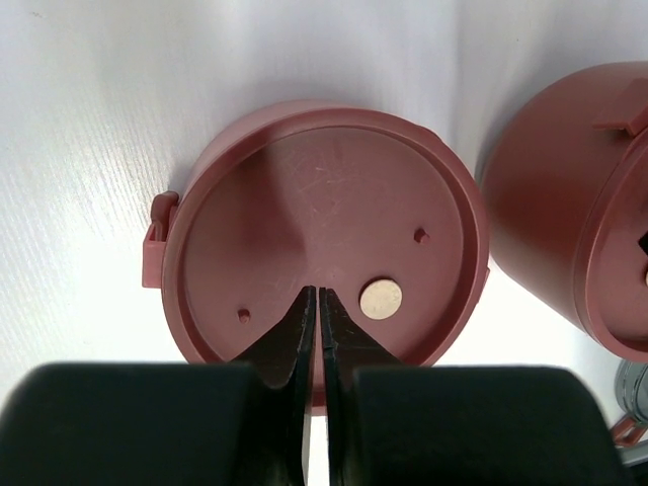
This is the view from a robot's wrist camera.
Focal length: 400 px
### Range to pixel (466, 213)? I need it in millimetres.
177 mm.

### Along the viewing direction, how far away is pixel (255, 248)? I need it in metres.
0.165 m.

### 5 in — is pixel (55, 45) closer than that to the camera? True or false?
False.

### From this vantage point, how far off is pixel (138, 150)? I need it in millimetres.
195 mm.

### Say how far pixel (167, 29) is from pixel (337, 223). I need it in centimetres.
11.8 cm.

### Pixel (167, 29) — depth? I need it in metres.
0.178 m.

